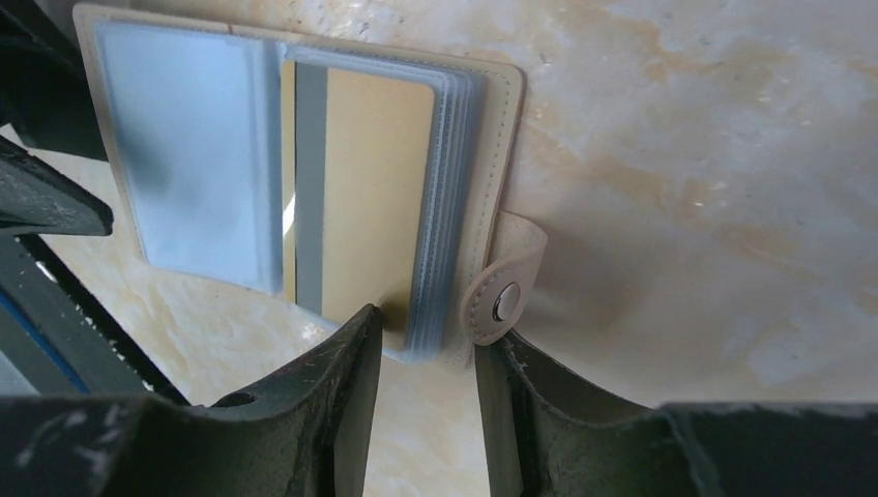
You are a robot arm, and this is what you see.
I want to know how far the card holder seen at <443, 276> is from the camera. Give it in centimeters. Round it. Write numbers in words.
fourteen centimetres
